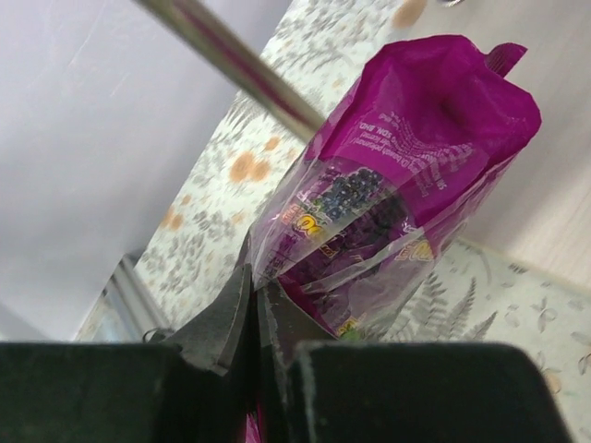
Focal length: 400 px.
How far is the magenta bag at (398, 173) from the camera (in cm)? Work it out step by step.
Physical size ≈ 5.9 cm
Edge pixels: (328, 120), (464, 223)
Size in the image = √((464 - 328)² + (223 - 120)²) = 171 px
Depth = focal length × physical size / size in the image = 400 × 5.9 / 171 = 13.8 cm
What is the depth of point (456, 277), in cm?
29.5
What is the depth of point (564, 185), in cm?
21.1
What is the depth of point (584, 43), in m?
0.23
